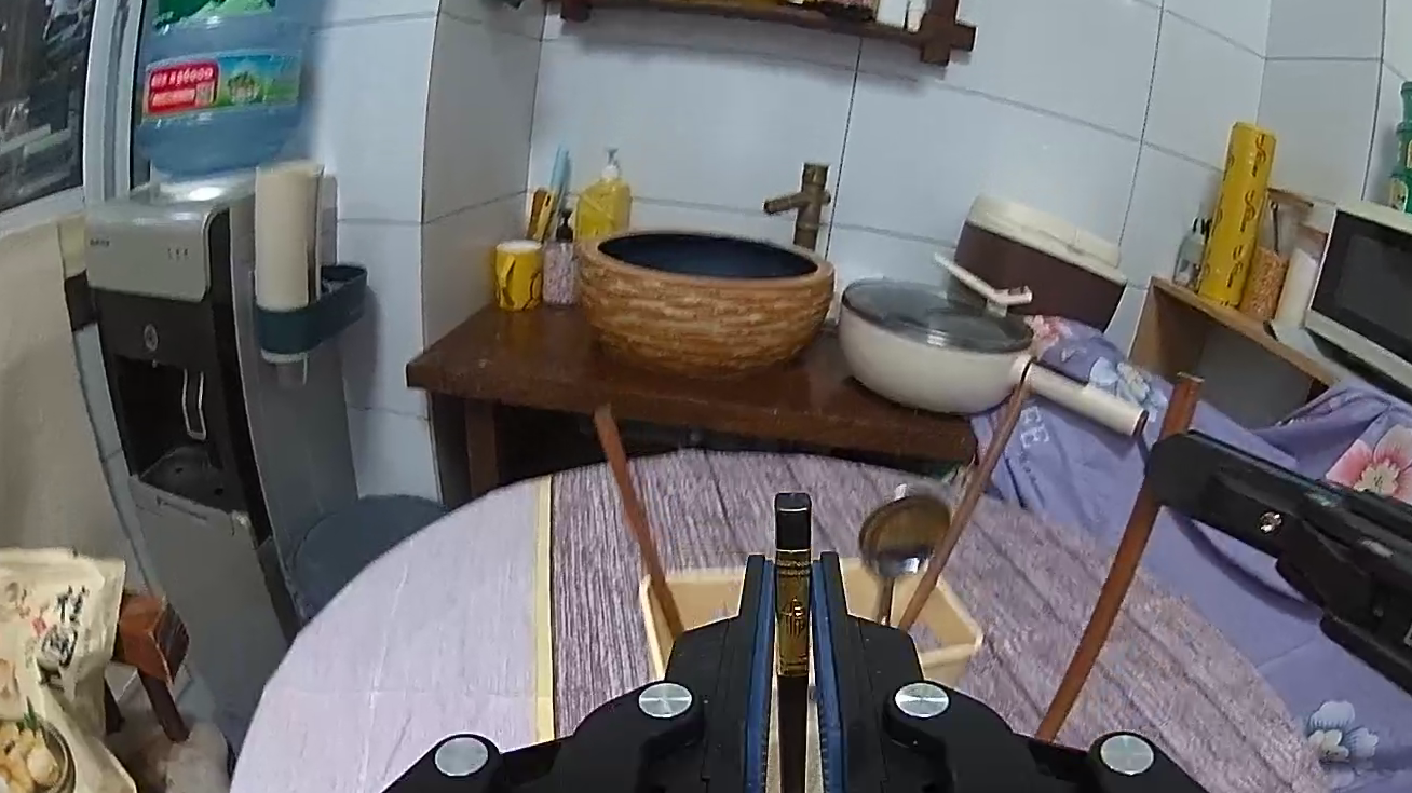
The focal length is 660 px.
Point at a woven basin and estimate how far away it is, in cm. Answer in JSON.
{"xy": [706, 314], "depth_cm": 82.6}
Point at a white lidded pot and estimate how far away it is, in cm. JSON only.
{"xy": [933, 346], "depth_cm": 82.4}
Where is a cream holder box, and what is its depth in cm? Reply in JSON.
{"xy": [944, 632], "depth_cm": 29.6}
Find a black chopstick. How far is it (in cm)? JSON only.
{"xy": [795, 541], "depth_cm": 12.0}
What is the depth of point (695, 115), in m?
1.12
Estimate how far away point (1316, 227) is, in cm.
86.9
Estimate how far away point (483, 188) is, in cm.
96.6
